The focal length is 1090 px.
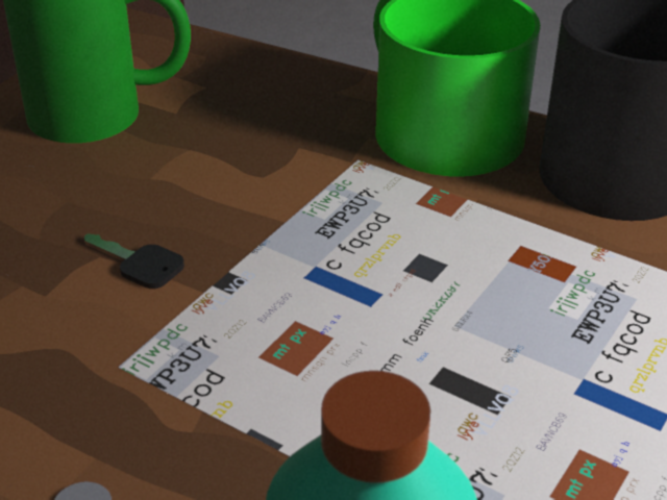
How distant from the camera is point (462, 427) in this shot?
480 millimetres

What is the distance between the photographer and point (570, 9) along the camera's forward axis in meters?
0.590

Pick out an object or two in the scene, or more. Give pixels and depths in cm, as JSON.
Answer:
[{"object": "mug", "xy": [454, 92], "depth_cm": 59.9}, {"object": "key", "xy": [142, 261], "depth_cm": 56.4}]

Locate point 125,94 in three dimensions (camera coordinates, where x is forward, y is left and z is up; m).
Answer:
(0.662, 0.126, 0.095)

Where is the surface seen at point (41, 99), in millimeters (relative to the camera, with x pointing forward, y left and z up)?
(645, 173, 89)

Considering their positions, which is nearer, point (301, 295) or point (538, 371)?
point (538, 371)

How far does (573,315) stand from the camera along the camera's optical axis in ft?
1.767

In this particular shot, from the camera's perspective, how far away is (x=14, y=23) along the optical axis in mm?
622

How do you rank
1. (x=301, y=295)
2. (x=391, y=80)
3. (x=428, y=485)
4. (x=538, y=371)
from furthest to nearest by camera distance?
(x=391, y=80)
(x=301, y=295)
(x=538, y=371)
(x=428, y=485)

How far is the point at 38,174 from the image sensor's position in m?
0.633

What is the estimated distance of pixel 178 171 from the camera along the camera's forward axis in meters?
0.636

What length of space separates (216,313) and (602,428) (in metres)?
0.192

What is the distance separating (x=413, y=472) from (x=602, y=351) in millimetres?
242

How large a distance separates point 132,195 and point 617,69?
0.272 meters

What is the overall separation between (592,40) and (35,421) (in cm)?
36.9

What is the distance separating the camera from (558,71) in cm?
58.8

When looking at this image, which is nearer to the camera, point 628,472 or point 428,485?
point 428,485

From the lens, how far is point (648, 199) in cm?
59.2
